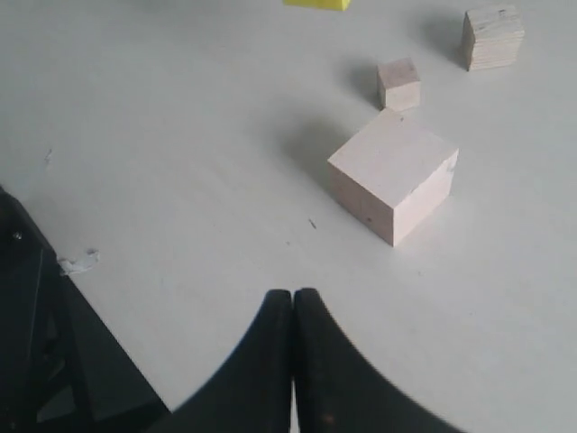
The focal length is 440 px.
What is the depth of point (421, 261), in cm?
41.7
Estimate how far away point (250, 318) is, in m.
0.42
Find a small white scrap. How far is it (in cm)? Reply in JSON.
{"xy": [77, 262], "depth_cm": 49.5}
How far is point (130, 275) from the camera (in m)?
0.47
